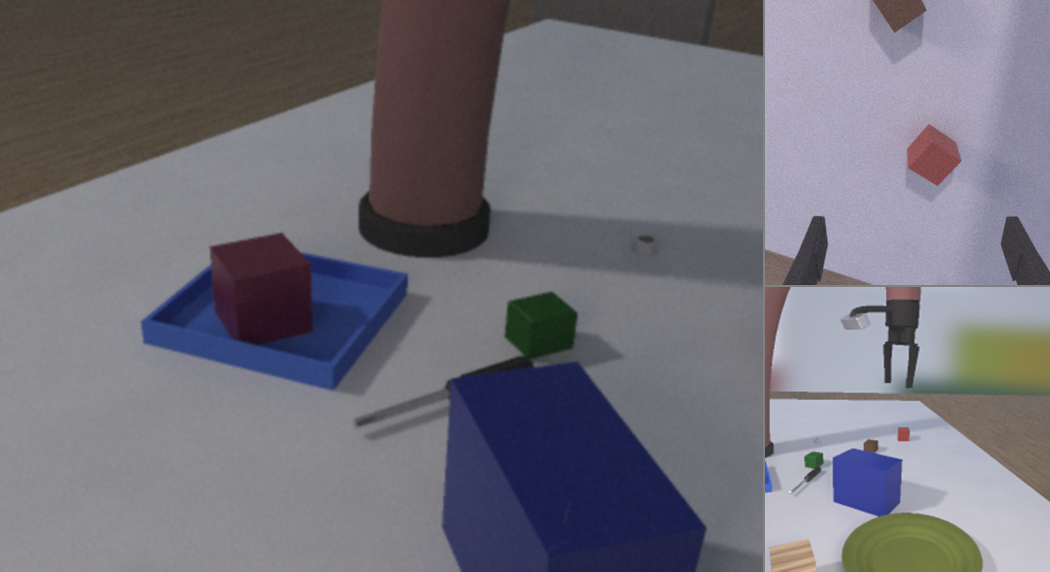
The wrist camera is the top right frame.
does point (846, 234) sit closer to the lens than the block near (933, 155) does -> no
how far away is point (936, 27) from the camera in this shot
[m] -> 0.264
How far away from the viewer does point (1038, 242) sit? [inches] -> 14.7
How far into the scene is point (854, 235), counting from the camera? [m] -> 0.362
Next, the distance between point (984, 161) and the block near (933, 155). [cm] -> 6.3
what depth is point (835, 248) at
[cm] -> 37.0
